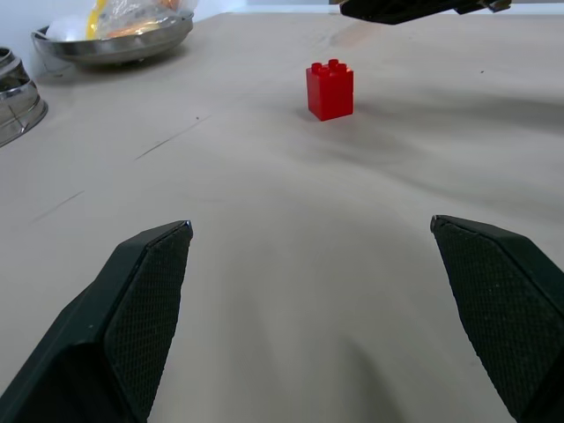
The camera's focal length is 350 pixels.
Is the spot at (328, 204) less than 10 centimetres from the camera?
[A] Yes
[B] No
[B]

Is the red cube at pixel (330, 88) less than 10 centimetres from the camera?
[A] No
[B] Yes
[A]

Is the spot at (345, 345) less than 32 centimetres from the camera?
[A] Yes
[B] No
[A]

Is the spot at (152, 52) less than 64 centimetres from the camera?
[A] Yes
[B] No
[A]

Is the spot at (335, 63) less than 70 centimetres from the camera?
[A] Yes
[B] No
[A]

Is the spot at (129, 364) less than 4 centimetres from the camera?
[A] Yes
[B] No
[B]

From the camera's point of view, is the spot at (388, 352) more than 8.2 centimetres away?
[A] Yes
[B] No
[A]

